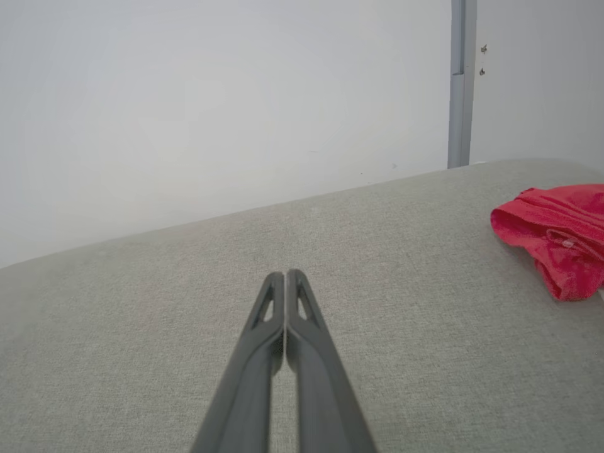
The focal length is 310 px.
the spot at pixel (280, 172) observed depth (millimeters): 632
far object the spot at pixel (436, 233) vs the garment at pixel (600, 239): spot at pixel (436, 233)
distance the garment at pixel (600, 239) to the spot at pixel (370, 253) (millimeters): 168
